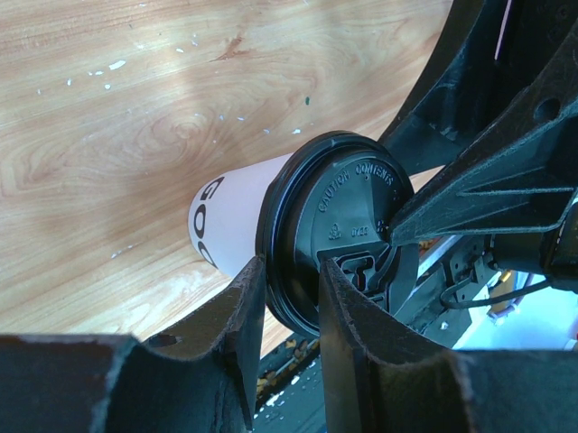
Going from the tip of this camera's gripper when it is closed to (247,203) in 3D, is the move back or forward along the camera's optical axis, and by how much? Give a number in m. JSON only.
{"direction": "forward", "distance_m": 0.023}

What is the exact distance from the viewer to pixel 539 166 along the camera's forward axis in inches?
6.61

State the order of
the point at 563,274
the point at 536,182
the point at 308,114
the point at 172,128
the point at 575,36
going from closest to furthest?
the point at 575,36
the point at 536,182
the point at 172,128
the point at 308,114
the point at 563,274

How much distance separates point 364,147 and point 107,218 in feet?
0.47

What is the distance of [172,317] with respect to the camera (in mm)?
240

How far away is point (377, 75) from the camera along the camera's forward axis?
13.12 inches

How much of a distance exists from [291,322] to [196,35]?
18.2 centimetres

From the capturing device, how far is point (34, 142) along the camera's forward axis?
193 millimetres

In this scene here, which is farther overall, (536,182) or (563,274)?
(563,274)

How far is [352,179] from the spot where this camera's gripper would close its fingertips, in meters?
0.04

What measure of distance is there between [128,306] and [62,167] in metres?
0.08

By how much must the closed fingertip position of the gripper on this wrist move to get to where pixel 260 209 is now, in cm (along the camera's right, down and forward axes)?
(-1.2, -2.1, 0.3)

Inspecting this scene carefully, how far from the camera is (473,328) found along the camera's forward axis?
456 mm

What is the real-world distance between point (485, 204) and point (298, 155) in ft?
0.30

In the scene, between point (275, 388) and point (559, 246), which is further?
point (559, 246)

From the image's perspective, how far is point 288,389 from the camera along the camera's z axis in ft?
0.98

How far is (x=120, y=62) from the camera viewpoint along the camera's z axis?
21.4cm

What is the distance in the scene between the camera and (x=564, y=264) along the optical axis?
371 millimetres

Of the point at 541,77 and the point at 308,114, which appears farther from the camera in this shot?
the point at 308,114

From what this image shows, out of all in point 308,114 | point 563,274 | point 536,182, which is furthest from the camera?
point 563,274

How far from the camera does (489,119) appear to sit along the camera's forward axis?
0.20 meters

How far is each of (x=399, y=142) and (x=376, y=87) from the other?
15.7cm

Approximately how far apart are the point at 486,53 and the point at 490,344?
422 millimetres

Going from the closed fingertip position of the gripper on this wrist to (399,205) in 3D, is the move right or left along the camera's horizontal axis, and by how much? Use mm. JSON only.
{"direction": "right", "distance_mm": 49}

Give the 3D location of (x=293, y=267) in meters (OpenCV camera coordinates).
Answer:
(0.002, 0.019, 0.147)

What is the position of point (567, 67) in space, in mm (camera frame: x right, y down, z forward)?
(96, -52, 132)

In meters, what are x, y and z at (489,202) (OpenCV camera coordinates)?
(0.092, -0.006, 0.176)
